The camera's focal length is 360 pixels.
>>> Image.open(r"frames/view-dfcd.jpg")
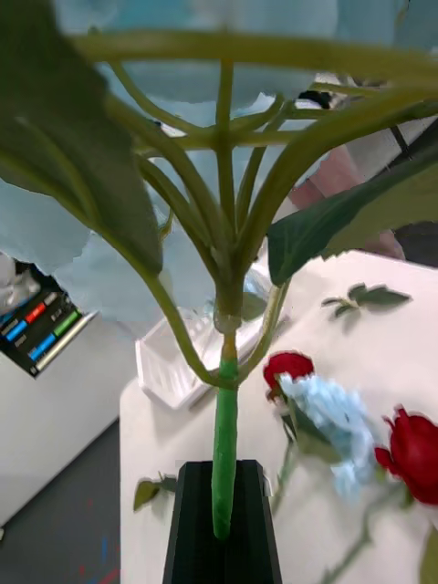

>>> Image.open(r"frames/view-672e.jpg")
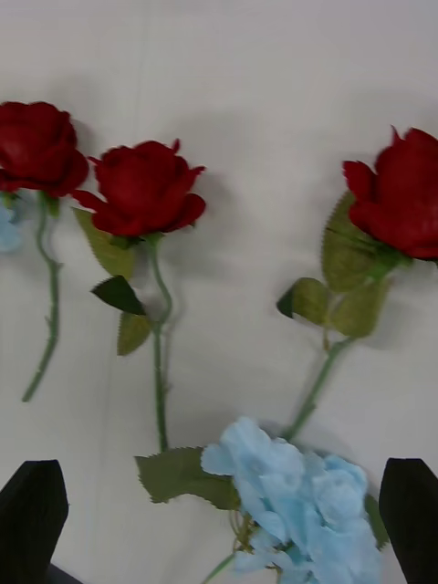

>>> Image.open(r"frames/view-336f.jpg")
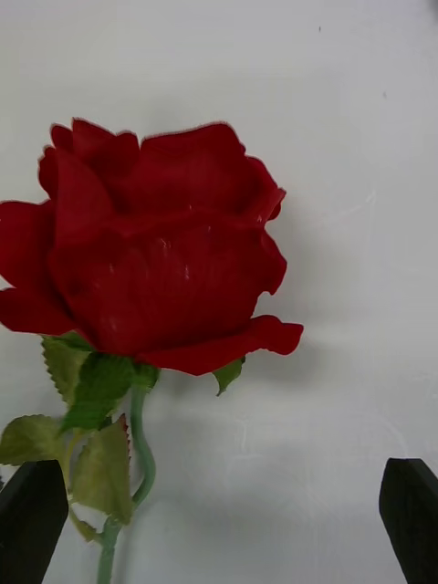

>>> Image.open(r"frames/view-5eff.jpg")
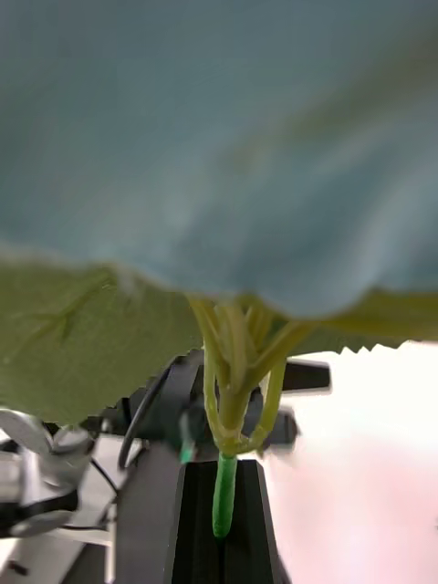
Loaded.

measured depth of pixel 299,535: 0.5 meters
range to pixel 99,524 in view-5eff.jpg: 3.1 meters
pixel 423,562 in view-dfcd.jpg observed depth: 0.3 meters
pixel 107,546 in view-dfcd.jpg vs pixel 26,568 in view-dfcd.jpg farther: pixel 26,568 in view-dfcd.jpg
